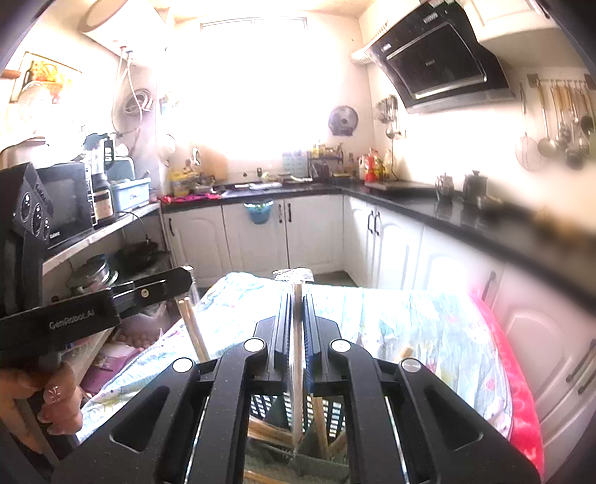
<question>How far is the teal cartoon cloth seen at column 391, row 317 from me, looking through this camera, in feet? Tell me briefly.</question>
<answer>1.6 ft from the camera.</answer>
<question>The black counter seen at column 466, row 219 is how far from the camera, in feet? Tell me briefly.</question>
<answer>Approximately 2.0 ft.</answer>
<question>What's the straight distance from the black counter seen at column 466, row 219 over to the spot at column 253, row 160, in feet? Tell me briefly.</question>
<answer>Around 5.7 ft.</answer>
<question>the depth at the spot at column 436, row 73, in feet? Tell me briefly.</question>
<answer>The camera is 2.7 ft from the spot at column 436, row 73.</answer>
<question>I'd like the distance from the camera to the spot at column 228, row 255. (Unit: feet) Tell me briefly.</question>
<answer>Roughly 5.1 ft from the viewpoint.</answer>
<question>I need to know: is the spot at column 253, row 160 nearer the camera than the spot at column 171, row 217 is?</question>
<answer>no</answer>
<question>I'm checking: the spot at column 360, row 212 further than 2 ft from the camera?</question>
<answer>yes</answer>
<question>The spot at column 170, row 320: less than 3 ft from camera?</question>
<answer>no</answer>
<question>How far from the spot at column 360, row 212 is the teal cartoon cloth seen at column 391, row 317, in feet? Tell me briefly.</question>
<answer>I'd say 3.1 ft.</answer>
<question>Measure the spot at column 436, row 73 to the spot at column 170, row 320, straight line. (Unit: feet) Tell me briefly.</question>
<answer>approx 6.9 ft</answer>
